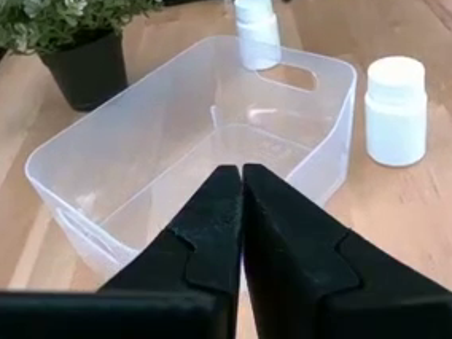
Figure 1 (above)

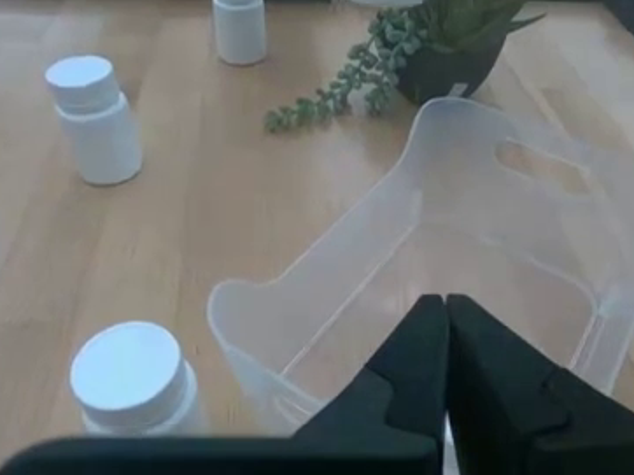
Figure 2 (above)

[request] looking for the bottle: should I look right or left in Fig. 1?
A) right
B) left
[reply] A
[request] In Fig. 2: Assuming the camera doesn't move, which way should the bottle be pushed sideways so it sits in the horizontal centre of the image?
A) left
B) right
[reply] B
